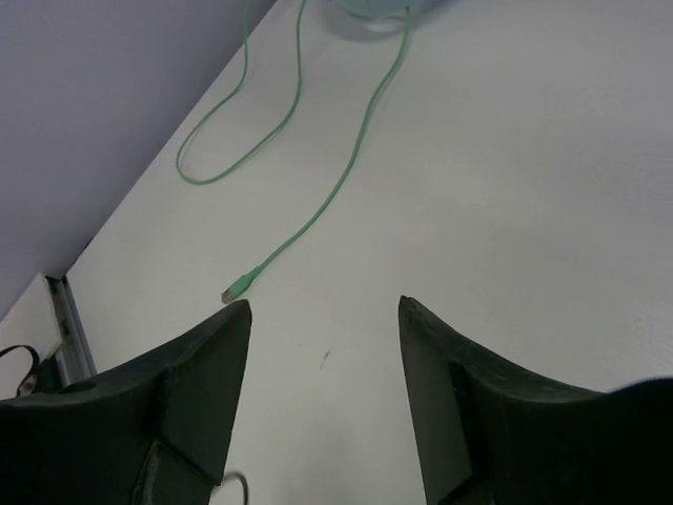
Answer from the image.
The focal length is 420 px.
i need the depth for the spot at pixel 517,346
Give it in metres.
0.218 m.

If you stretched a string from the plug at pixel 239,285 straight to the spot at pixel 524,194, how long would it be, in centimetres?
23.0 cm.

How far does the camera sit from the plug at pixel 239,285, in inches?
13.9 in.

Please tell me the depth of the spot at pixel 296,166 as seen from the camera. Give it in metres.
0.386 m.

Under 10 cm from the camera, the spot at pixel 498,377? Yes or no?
Yes.

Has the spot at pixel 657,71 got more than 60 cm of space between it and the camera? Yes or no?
No.

